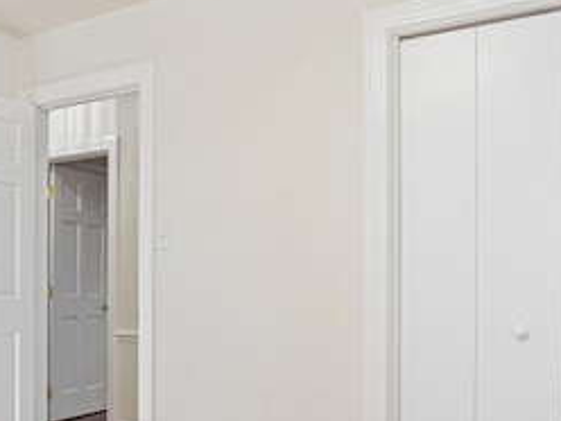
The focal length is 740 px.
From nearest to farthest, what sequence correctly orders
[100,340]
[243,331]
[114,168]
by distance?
1. [243,331]
2. [114,168]
3. [100,340]

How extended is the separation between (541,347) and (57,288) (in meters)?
4.52

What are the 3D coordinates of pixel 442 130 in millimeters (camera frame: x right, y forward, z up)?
(620, 3025, 297)

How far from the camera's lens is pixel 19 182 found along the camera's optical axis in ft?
13.1

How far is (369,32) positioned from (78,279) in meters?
4.17

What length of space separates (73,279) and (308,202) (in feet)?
12.5

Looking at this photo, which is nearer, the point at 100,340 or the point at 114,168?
the point at 114,168

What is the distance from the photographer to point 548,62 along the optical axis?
2.87 metres

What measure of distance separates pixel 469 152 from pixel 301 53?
856 mm

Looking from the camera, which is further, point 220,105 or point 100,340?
point 100,340

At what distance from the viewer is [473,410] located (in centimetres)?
283

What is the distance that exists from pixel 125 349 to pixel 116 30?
99.0 inches

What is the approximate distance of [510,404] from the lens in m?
2.76

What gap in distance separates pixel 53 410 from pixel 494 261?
14.6 ft

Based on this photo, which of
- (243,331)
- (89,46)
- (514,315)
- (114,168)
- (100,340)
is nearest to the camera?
(514,315)

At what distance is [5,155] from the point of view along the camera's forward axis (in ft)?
12.9

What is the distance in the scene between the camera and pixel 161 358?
3541 millimetres

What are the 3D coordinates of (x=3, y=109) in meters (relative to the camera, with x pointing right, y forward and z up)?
(-1.48, 3.94, 0.52)

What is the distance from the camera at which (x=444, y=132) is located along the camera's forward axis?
9.91 ft

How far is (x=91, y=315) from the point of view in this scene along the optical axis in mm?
6574

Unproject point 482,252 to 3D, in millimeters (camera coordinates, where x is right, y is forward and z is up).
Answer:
(761, 2887, -171)

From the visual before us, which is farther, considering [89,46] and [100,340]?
[100,340]

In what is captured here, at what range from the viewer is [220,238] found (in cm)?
344
